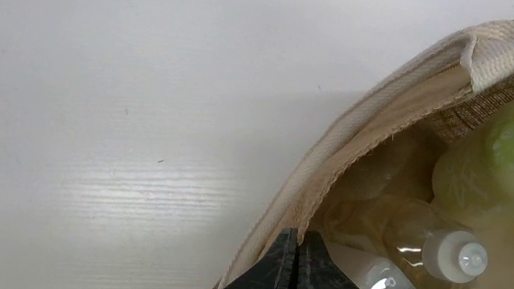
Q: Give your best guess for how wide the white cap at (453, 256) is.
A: 3.5 cm
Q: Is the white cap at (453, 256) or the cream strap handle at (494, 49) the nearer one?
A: the cream strap handle
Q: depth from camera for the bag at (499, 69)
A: 13.3 cm
